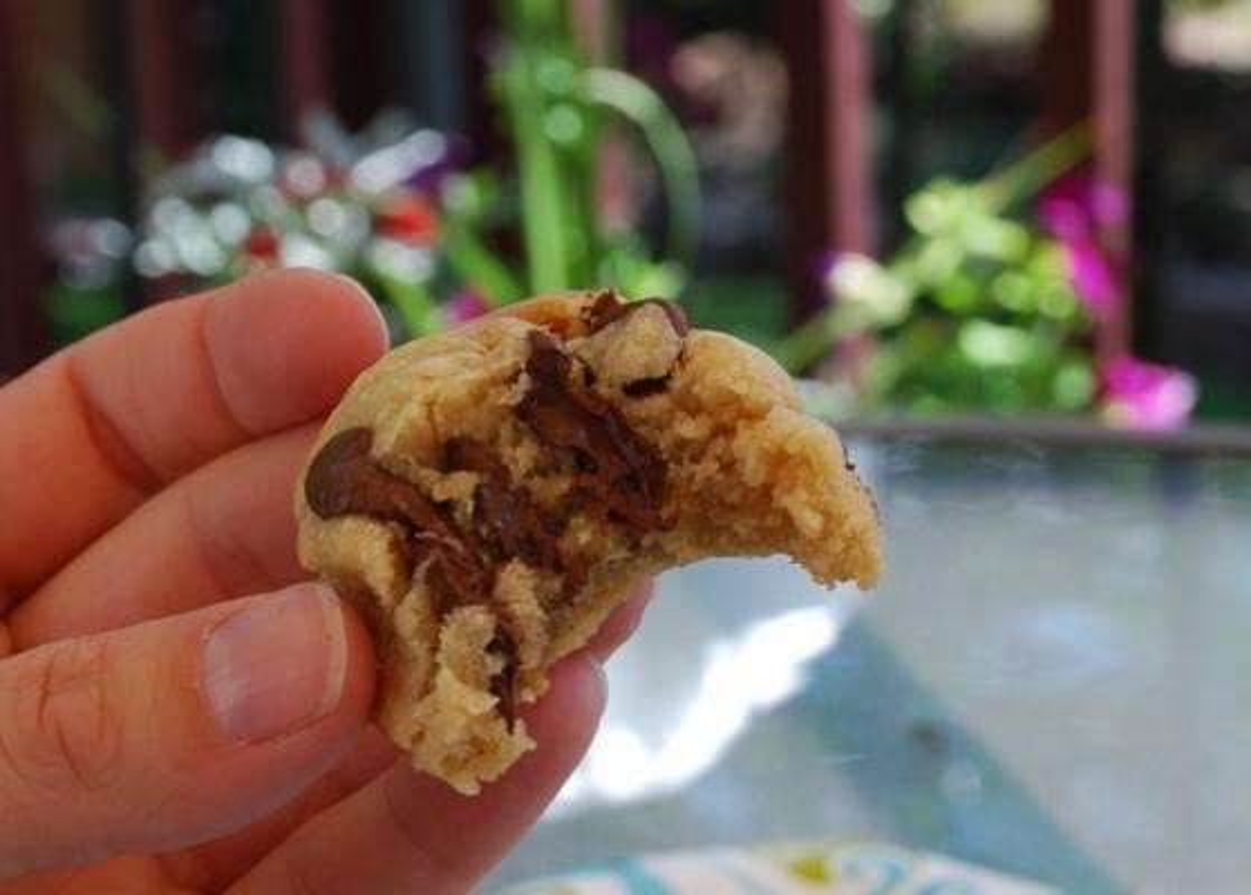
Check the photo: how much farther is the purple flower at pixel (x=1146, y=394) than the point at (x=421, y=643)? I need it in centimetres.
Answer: The purple flower at pixel (x=1146, y=394) is farther by 71.2 cm.
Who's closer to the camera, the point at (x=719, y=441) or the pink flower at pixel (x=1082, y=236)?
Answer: I'd say the point at (x=719, y=441).
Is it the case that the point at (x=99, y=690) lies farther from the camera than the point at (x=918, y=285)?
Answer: no
